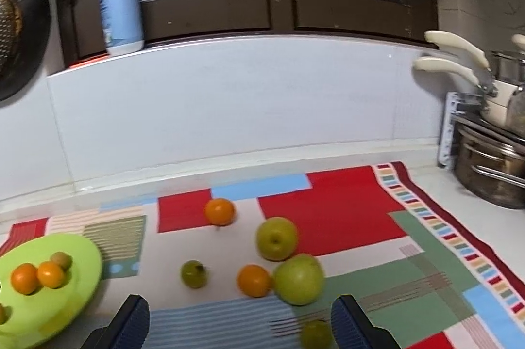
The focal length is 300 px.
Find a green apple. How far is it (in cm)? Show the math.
Position in the image: (277, 233)
Edges: (255, 238), (297, 238)
Size in pixels = 297 - 255 = 42 px
Real size: about 4.7 cm
Distance = focal length * real size / size in pixels = 300 * 4.7 / 42 = 33.6 cm
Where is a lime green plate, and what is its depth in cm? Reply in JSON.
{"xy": [42, 314], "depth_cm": 27.7}
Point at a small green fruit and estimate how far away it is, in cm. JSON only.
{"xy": [314, 334], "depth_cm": 22.8}
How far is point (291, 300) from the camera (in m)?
0.27
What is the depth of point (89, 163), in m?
0.45
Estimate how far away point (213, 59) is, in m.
0.40
